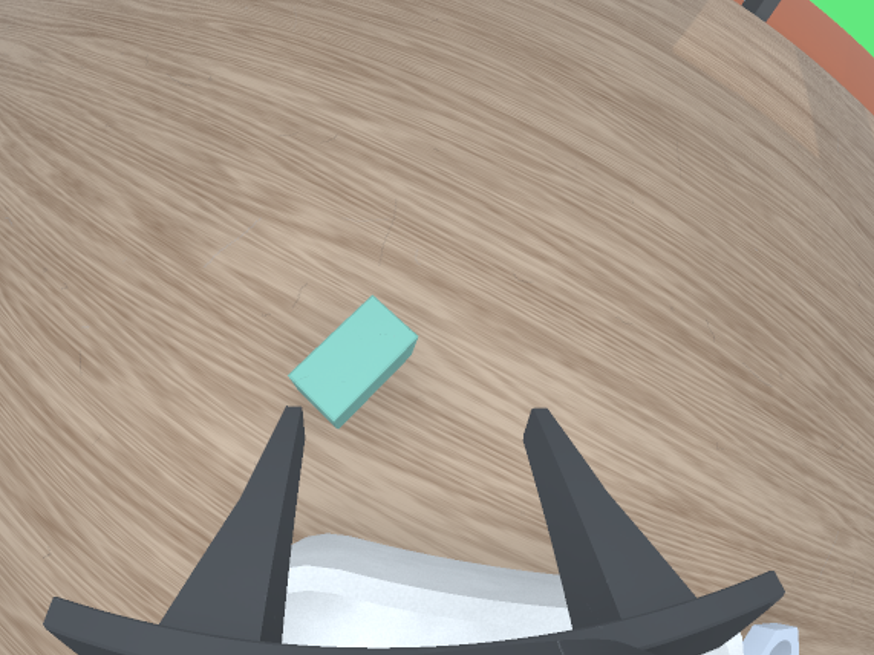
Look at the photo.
### Does the ray from the fingers go within 0.4 inches of the block?
No

### Is the nut sitting left or right of the fingertips?
Right

### Along the approach axis only, how far from the fingertips to the block, in inches?
1.8 inches

### Which way is the point at [267, 389] from the fingertips, left or right, and how far, in inches?
Left: 2.1 inches

### What's the forward offset of the point at [267, 389] from the fingertips along the tool axis, in inches?
2.3 inches

### how far forward along the gripper's axis is the point at [730, 262] relative to the finger tips
Use inches.
4.3 inches

### Which way must you shift to be aligned with the point at [730, 262]: left or right?
Right

